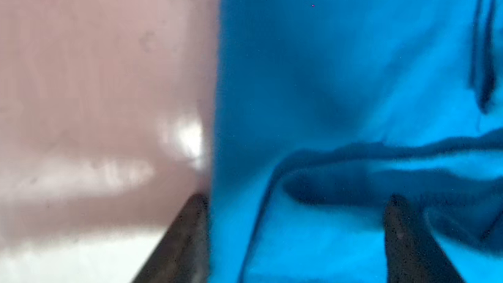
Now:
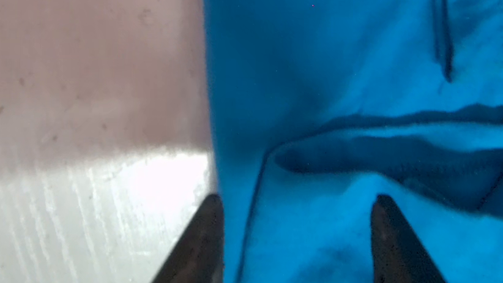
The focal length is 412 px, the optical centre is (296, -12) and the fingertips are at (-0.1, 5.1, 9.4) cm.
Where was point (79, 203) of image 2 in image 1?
[63, 248]
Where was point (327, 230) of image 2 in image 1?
[338, 264]
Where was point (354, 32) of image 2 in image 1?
[384, 57]
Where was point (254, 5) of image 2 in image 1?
[280, 31]
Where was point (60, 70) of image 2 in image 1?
[40, 104]
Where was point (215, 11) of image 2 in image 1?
[234, 38]
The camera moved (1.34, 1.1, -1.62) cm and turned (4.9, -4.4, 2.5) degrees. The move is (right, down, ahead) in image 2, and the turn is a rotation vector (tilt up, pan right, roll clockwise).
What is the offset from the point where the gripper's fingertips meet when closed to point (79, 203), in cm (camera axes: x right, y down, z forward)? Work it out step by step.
Match in image 1: (63, 248)
Lens distortion: small
Without the rotation = (63, 248) rotated by (-4.9, 4.4, -2.5) degrees = (103, 298)
Shift in y = 298 - 203 = 95 px
Pixels from centre = 298 - (-12) = 310 px
Depth = (focal length · move down - pixels from centre · move ahead) / shift = (412 · 1.1 - 310 · (-1.62)) / 95 = (453.2 - (-502.2)) / 95 = 955.4 / 95 = 10.1 cm
Right of the camera ≈ -5.3 cm
Down from the camera ≈ 4.9 cm
From the fingertips = (right, down, depth) - fingertips = (-5.3, 4.9, 10.1) - (-0.1, 5.1, 9.4) = (-5.2, -0.2, 0.7) cm
Between the fingers? no
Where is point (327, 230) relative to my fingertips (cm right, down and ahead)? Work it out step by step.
Match in image 1: (338, 264)
Lens distortion: small
Without the rotation = (338, 264) rotated by (-4.9, 4.4, -2.5) degrees = (388, 319)
Shift in y = 319 - 230 = 89 px
Pixels from centre = 319 - (-12) = 331 px
Depth = (focal length · move down - pixels from centre · move ahead) / shift = (412 · 1.1 - 331 · (-1.62)) / 89 = (453.2 - (-536.22)) / 89 = 989.42 / 89 = 11.1 cm
Right of the camera ≈ 0.8 cm
Down from the camera ≈ 6.1 cm
From the fingertips = (right, down, depth) - fingertips = (0.8, 6.1, 11.1) - (-0.1, 5.1, 9.4) = (0.9, 1.0, 1.7) cm
Between the fingers? maybe
